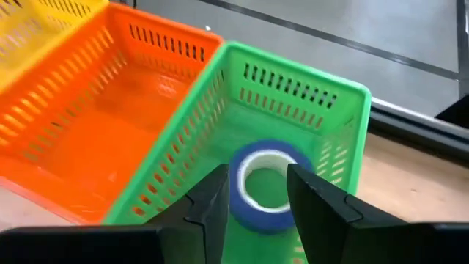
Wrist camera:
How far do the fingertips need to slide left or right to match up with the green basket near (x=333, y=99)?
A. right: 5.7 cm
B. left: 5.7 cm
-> A
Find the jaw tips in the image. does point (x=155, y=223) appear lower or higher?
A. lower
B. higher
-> A
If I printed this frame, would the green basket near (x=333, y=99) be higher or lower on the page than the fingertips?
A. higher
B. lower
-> A
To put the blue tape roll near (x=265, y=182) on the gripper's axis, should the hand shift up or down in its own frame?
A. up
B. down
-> B
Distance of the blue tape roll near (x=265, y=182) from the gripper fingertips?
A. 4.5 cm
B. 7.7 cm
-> B
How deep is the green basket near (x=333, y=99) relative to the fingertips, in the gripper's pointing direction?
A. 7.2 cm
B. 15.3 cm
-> A
